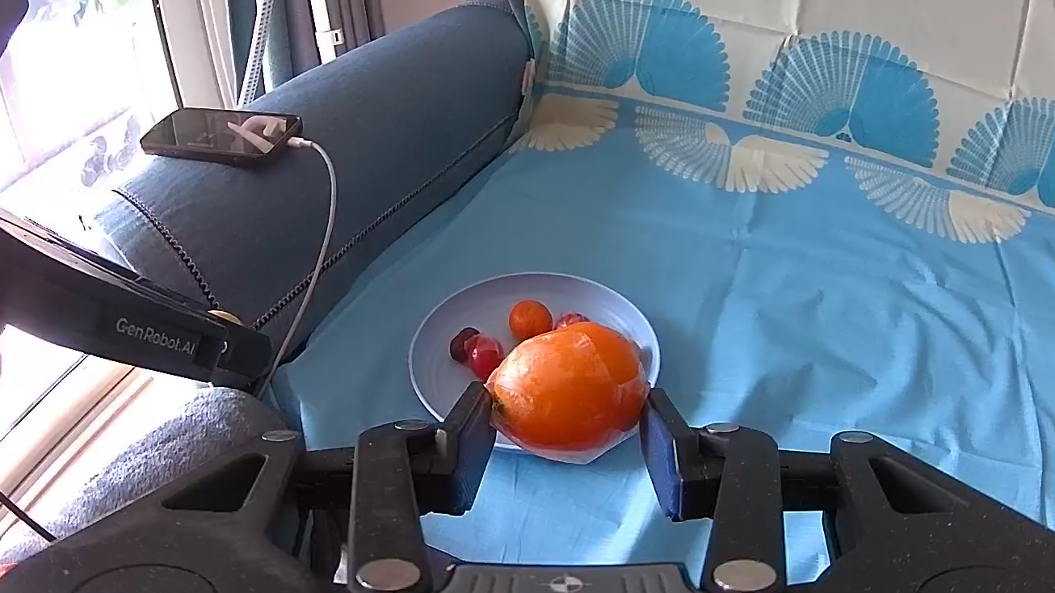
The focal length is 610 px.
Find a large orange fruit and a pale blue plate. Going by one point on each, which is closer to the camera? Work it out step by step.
Large orange fruit: at (571, 389), depth: about 12.2 cm
Pale blue plate: at (481, 304), depth: about 53.2 cm
Compare the depths: 12.2 < 53.2
Closer: large orange fruit
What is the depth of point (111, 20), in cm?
117.2
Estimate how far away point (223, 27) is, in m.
1.03
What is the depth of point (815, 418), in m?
0.44
